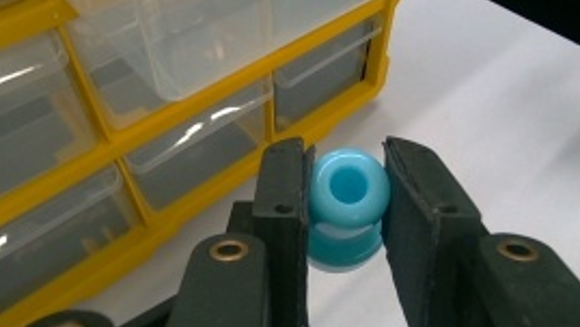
how far is the small blue spool near 350,209 from the surface at 389,295 in real life approximately 271 mm
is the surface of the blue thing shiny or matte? shiny and smooth
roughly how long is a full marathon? about 42 kilometers
Would you say the small blue spool near 350,209 or the surface at 438,110 is farther from the camera? the surface at 438,110
Is the surface at 5,162 at less than 100 mm from the camera? no
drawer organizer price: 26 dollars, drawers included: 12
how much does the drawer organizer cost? 26 dollars
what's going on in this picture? a black gripper is holding a small shiny blue spool-like object over a white surface, next to a yellow organizer with clear drawers.
